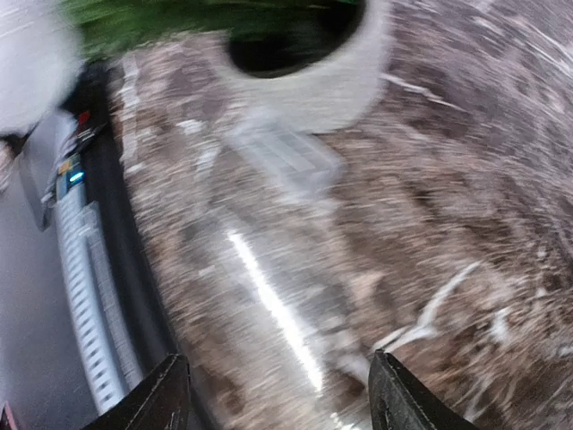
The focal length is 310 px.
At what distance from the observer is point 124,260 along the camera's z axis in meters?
0.24

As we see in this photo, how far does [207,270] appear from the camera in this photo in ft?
0.67

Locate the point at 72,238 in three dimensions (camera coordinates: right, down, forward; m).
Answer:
(-0.231, 0.026, 0.291)

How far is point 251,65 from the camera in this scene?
0.15 meters

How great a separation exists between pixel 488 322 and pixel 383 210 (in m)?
0.09

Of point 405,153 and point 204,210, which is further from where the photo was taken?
point 204,210

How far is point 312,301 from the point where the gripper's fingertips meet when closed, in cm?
7.8

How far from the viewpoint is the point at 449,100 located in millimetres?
170

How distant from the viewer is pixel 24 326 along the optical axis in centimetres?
29.7

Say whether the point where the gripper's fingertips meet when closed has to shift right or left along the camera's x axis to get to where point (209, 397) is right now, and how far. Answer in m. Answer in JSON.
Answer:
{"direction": "left", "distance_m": 0.045}

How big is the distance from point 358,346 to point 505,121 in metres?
0.16

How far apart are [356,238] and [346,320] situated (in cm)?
4.6

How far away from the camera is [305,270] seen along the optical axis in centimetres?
17.6

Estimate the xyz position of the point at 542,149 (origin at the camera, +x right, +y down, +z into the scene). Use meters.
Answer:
(0.160, -0.040, 0.135)

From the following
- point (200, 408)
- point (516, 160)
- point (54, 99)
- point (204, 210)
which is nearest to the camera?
point (54, 99)

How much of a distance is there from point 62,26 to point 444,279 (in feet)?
0.66

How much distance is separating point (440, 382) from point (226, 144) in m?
0.22

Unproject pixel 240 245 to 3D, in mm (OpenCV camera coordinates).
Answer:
(-25, 19, 200)

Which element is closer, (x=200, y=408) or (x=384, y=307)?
(x=384, y=307)

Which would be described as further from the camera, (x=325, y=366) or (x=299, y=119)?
(x=299, y=119)

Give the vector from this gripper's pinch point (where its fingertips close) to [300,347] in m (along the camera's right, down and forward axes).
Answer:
(0.012, 0.022, 0.069)

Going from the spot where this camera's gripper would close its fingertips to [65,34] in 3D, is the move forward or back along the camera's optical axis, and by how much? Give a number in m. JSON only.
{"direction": "back", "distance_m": 0.019}

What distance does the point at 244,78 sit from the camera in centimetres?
15.3

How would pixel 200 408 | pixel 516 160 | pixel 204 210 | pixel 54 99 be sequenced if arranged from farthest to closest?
pixel 204 210, pixel 200 408, pixel 516 160, pixel 54 99

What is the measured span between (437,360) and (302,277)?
90 millimetres

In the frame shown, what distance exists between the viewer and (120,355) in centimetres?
21.4

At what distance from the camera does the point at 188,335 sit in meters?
0.19
